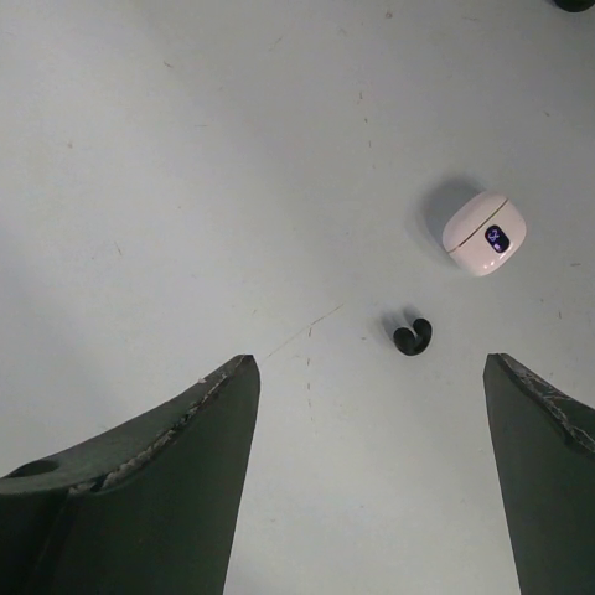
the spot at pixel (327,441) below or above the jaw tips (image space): below
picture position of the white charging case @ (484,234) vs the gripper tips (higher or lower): higher
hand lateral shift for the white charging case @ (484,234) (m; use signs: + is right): 0.071
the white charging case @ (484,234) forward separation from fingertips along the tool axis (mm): 170
